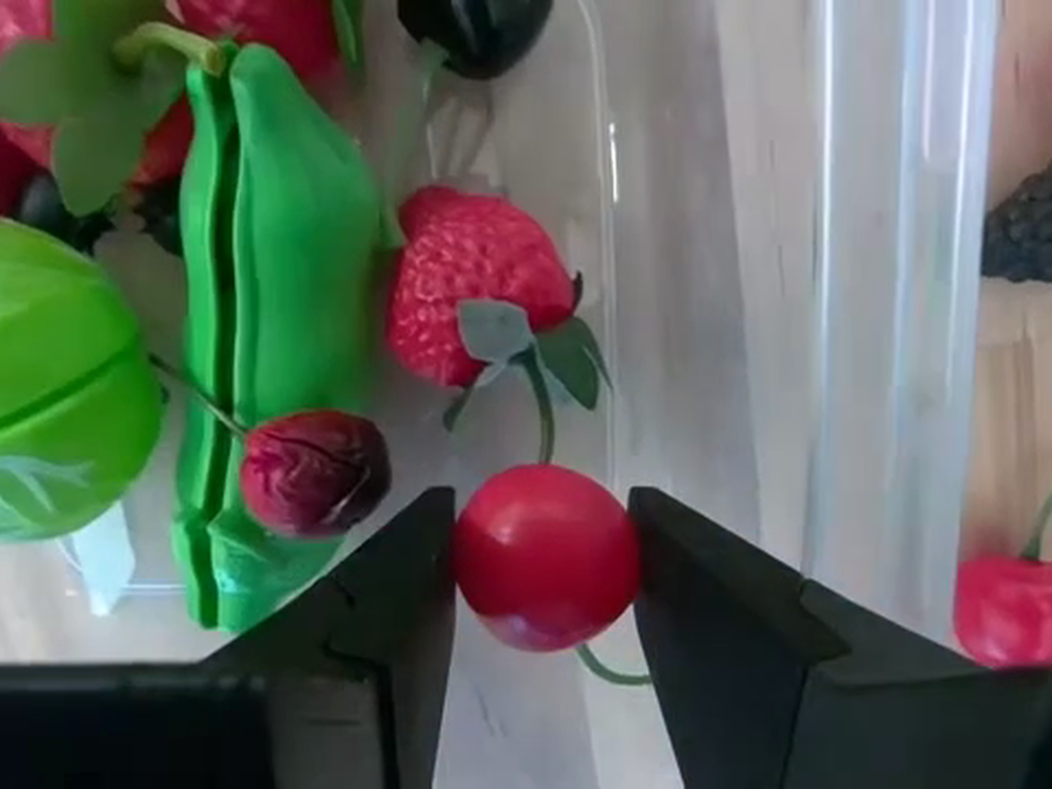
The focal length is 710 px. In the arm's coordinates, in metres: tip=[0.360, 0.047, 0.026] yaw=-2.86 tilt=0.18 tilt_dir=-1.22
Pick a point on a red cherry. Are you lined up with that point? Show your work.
Red cherry: pixel (544, 555)
Spot straight below the gripper: (555, 524)
Error right in the image ≈ -0.002 m
Error up in the image ≈ 0.003 m
Image right, in the arm's axes = (cos(yaw), sin(yaw)) = (cos(-2.86), sin(-2.86)) = (-0.961, -0.278)
Image up, in the arm's axes = (-sin(yaw), cos(yaw)) = (0.278, -0.961)
Move = error right × image right + error up × image up = -0.002 × (-0.961, -0.278) + 0.003 × (0.278, -0.961) = (0.003, -0.002) m
Goal = tip + move = (0.360, 0.047) + (0.003, -0.002) = (0.363, 0.045) m
Distance to move = √(0.003² + (-0.002)²) = 0.004 m
Lined up (within 0.02 m)? 0.004 < 0.02, so yes
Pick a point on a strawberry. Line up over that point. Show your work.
Strawberry: pixel (474, 281)
Spot straight below the gripper: (555, 524)
Error right in the image ≈ -0.012 m
Error up in the image ≈ 0.037 m
Image right, in the arm's axes = (cos(yaw), sin(yaw)) = (cos(-2.86), sin(-2.86)) = (-0.961, -0.278)
Image up, in the arm's axes = (-sin(yaw), cos(yaw)) = (0.278, -0.961)
Move = error right × image right + error up × image up = -0.012 × (-0.961, -0.278) + 0.037 × (0.278, -0.961) = (0.022, -0.032) m
Goal = tip + move = (0.360, 0.047) + (0.022, -0.032) = (0.382, 0.015) m
Distance to move = √(0.022² + (-0.032)²) = 0.039 m
Lined up to begin with (within 0.02 m)? 0.039 ≥ 0.02, so no
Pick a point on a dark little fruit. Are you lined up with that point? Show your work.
Dark little fruit: pixel (312, 472)
Spot straight below the gripper: (555, 524)
Error right in the image ≈ -0.036 m
Error up in the image ≈ 0.008 m
Image right, in the arm's axes = (cos(yaw), sin(yaw)) = (cos(-2.86), sin(-2.86)) = (-0.961, -0.278)
Image up, in the arm's axes = (-sin(yaw), cos(yaw)) = (0.278, -0.961)
Move = error right × image right + error up × image up = -0.036 × (-0.961, -0.278) + 0.008 × (0.278, -0.961) = (0.037, 0.002) m
Goal = tip + move = (0.360, 0.047) + (0.037, 0.002) = (0.397, 0.049) m
Distance to move = √(0.037² + 0.002²) = 0.037 m
Lined up (within 0.02 m)? 0.037 ≥ 0.02, so no
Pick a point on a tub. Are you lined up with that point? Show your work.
Tub: pixel (890, 264)
Spot straight below the gripper: (555, 524)
Error right in the image ≈ 0.067 m
Error up in the image ≈ 0.040 m
Image right, in the arm's axes = (cos(yaw), sin(yaw)) = (cos(-2.86), sin(-2.86)) = (-0.961, -0.278)
Image up, in the arm's axes = (-sin(yaw), cos(yaw)) = (0.278, -0.961)
Move = error right × image right + error up × image up = 0.067 × (-0.961, -0.278) + 0.040 × (0.278, -0.961) = (-0.053, -0.057) m
Goal = tip + move = (0.360, 0.047) + (-0.053, -0.057) = (0.307, -0.010) m
Distance to move = √((-0.053)² + (-0.057)²) = 0.078 m
Lined up (within 0.02 m)? 0.078 ≥ 0.02, so no
